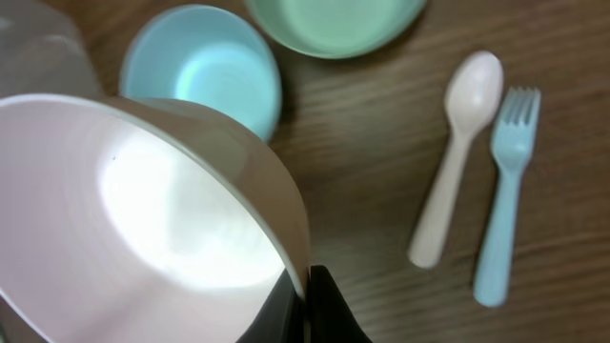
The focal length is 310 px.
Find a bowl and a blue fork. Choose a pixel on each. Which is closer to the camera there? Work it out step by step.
Bowl: at (200, 61), depth: about 25.9 cm
Blue fork: at (513, 138), depth: about 21.2 cm
Comparison: 21.2 < 25.9
Closer to the camera: blue fork
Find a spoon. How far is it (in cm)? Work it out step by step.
Pixel: (473, 96)
Edges: (416, 264), (487, 52)
Size in pixels = sqrt((487 - 416)^2 + (264 - 52)^2) = 224 px
True size: about 15.9 cm
Distance = focal length * true size / size in pixels = 310 * 15.9 / 224 = 22.0 cm
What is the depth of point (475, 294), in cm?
23.2
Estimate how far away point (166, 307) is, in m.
0.137
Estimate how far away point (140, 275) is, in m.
0.140
